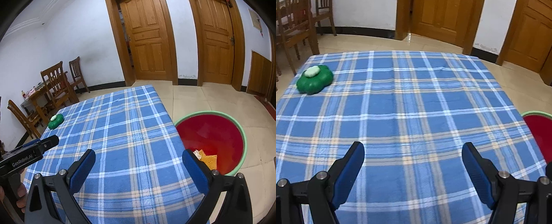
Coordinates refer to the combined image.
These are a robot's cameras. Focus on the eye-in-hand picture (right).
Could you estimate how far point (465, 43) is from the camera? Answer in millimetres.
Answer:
1672 millimetres
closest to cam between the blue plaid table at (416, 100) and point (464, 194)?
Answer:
point (464, 194)
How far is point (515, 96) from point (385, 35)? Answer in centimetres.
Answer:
174.6 centimetres
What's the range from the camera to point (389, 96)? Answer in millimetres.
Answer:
303 millimetres
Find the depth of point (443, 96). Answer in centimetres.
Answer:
31.7 centimetres
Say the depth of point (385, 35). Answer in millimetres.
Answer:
1850 millimetres
